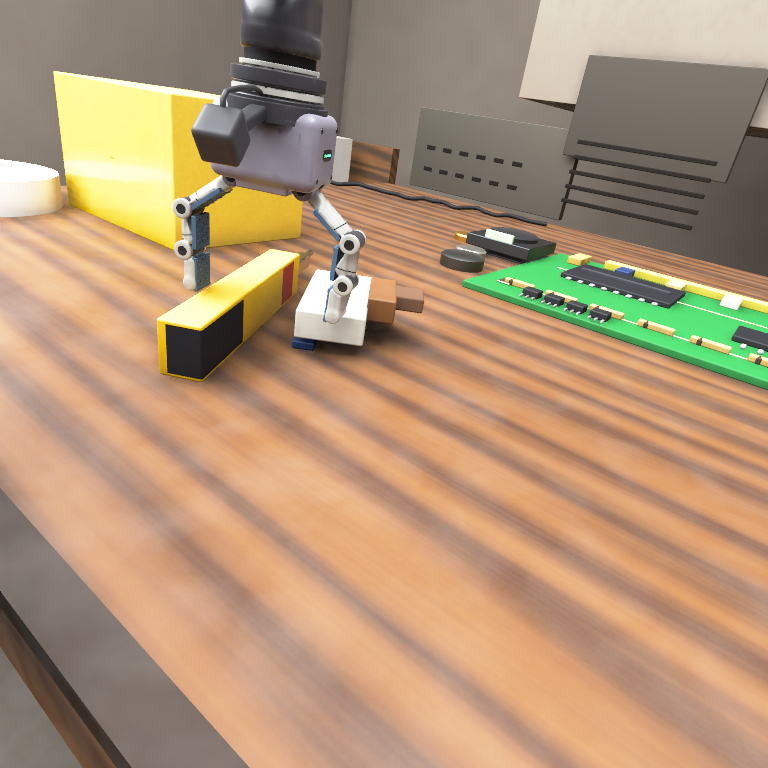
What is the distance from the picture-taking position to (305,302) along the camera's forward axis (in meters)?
0.472

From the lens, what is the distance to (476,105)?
2.852 meters

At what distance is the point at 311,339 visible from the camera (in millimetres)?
480

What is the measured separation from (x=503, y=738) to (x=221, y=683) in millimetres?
107

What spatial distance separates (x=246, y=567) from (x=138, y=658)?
5.8 cm

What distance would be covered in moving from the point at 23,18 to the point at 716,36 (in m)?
2.290

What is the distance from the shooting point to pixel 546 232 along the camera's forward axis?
1243mm

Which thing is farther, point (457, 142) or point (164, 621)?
point (457, 142)

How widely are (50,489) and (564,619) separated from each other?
0.264 metres

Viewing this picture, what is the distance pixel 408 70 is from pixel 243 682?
11.153 feet

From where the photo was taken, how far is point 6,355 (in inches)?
15.55

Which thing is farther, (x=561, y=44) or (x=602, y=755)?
(x=561, y=44)

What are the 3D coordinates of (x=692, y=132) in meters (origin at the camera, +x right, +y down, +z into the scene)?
(0.684, -0.558, 1.196)

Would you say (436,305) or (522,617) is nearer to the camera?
(522,617)

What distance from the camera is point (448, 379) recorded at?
1.529 ft

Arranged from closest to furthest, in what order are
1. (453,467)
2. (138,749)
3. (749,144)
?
(138,749) < (453,467) < (749,144)

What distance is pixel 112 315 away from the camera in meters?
0.485

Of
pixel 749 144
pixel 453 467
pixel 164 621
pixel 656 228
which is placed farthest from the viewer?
pixel 656 228

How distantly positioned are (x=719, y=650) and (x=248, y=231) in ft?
2.326

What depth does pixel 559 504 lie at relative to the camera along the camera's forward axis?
0.330 meters

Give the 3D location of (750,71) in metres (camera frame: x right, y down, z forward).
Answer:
(0.752, -0.642, 1.107)

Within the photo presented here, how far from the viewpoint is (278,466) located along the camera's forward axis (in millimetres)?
324

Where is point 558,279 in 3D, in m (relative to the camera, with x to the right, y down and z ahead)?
(0.261, -0.156, 0.807)
